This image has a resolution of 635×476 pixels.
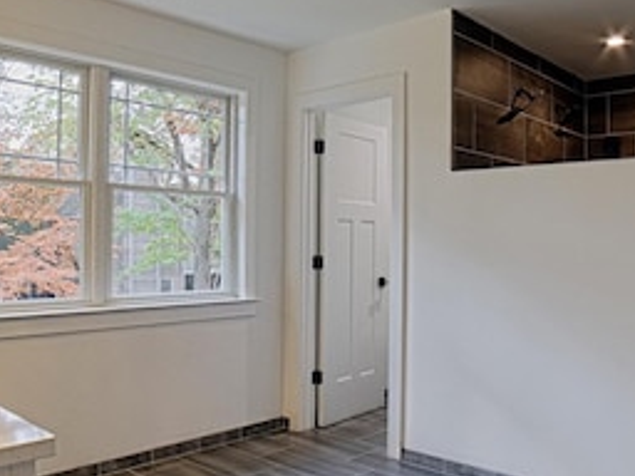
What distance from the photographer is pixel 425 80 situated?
3635 mm

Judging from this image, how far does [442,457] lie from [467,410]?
30 centimetres

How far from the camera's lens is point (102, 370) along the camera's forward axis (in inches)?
140

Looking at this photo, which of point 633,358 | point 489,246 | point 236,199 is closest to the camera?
point 633,358

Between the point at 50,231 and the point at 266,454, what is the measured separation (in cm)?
167

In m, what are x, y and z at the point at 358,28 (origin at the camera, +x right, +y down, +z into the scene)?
(0.25, -1.20, 3.89)

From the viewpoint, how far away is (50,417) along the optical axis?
3.37m

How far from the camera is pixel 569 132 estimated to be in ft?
15.3

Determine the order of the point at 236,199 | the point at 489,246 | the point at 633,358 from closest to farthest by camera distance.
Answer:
the point at 633,358 < the point at 489,246 < the point at 236,199

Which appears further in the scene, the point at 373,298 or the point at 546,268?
the point at 373,298

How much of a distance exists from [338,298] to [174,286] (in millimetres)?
1098

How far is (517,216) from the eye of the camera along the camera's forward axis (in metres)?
3.26

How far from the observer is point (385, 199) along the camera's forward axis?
4940mm

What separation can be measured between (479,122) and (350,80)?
2.70ft

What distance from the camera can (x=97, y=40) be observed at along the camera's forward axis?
3.54 m

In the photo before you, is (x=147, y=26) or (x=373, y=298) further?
(x=373, y=298)

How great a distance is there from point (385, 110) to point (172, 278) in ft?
6.59

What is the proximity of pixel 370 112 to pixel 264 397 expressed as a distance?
2114 millimetres

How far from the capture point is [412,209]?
12.1 ft

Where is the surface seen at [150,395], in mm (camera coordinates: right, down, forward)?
(-896, 867, 3733)

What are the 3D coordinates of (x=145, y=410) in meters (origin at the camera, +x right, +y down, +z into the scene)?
(-0.92, 0.94, 3.71)

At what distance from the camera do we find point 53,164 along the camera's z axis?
3.51m

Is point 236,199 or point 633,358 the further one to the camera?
point 236,199
